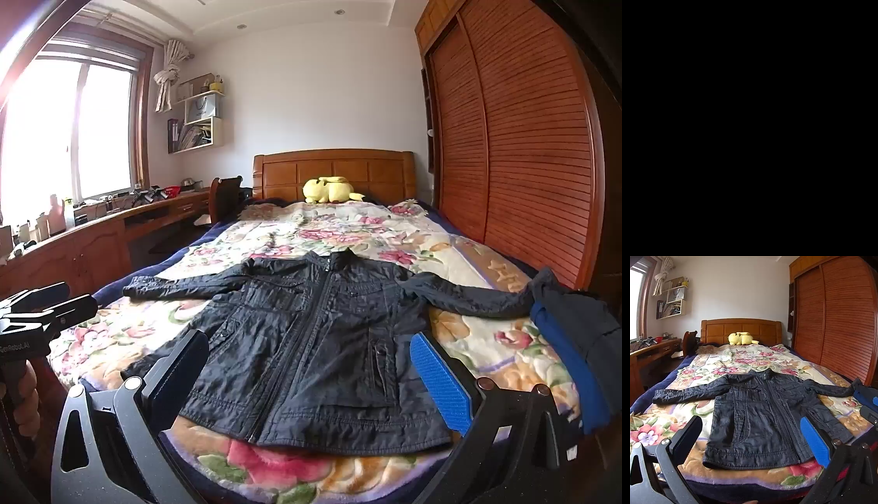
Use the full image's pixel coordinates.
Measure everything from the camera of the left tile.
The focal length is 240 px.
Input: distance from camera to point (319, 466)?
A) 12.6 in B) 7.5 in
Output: B) 7.5 in
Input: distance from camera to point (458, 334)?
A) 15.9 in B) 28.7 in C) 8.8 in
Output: A) 15.9 in
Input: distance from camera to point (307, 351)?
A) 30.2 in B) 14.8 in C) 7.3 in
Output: B) 14.8 in
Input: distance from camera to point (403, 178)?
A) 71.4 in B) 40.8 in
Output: A) 71.4 in
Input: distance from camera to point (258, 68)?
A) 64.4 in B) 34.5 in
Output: A) 64.4 in
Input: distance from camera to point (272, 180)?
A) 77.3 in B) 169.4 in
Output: A) 77.3 in
